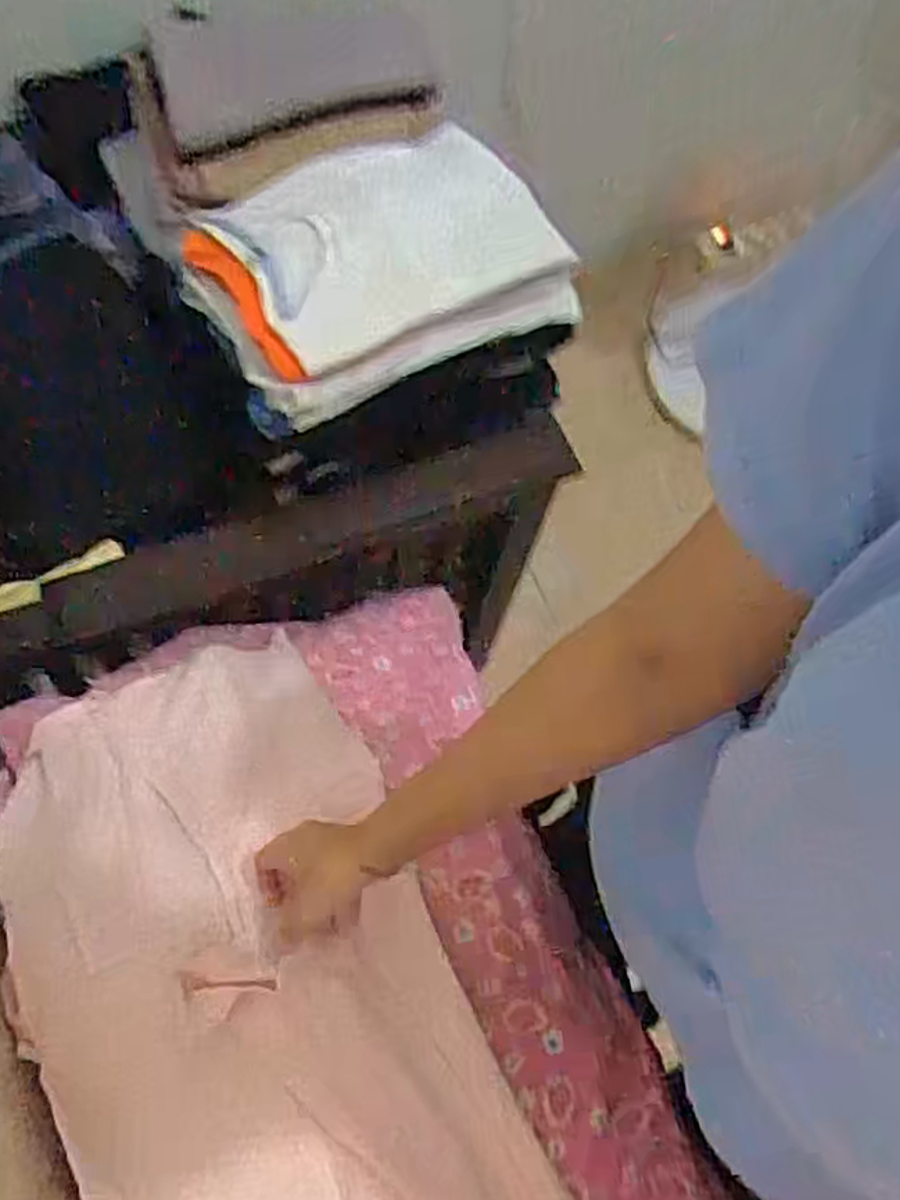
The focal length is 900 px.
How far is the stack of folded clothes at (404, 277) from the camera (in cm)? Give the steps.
Endpoints: (219, 333), (542, 206)
True span ≈ 31.4 cm
Span in the image = √((542 − 219)² + (333 − 206)²) = 347 px
Distance from the camera = focal length × true span ÷ span in the image = 900 × 31.4 ÷ 347 = 81.4 cm
